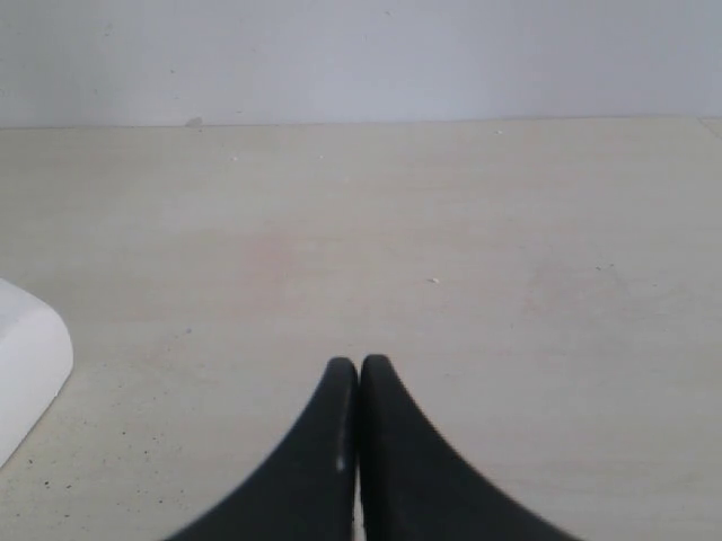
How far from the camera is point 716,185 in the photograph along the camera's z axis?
540mm

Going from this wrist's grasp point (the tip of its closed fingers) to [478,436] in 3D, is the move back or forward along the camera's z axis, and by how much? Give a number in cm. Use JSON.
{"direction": "forward", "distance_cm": 19.6}

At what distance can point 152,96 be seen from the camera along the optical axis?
2.189ft

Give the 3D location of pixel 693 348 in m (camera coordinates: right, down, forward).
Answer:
(0.218, 0.066, 0.367)

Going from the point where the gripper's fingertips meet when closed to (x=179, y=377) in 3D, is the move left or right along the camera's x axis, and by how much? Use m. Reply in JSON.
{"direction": "left", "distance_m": 0.114}

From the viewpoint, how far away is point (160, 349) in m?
0.38

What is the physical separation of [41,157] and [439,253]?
0.47 metres

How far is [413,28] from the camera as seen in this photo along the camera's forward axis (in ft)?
2.03

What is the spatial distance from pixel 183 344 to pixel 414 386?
0.524ft

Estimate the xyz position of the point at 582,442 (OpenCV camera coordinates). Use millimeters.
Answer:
(124, 108, 312)

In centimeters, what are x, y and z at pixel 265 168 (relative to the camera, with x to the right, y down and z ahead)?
(-10.0, -8.5, 59.4)

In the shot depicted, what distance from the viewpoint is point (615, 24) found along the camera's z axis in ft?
2.02

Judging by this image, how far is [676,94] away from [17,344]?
70.3 cm

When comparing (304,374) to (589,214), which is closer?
(304,374)

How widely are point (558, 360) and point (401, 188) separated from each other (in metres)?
0.25

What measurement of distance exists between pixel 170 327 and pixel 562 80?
0.52m

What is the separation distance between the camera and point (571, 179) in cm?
55.7

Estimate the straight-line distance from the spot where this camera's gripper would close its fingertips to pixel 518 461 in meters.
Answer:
0.22

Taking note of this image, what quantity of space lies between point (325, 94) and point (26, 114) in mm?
365

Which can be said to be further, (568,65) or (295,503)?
(568,65)

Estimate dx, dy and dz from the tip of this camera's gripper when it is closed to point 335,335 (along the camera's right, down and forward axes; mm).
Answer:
(-16, 29, 264)

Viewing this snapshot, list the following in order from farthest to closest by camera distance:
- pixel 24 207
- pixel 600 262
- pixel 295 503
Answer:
pixel 24 207, pixel 600 262, pixel 295 503

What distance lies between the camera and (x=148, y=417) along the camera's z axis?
333 millimetres

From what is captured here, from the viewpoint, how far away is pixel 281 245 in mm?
476

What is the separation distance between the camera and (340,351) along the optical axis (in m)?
0.37

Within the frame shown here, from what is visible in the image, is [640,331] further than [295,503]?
Yes

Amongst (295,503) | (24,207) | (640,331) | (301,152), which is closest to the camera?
(295,503)
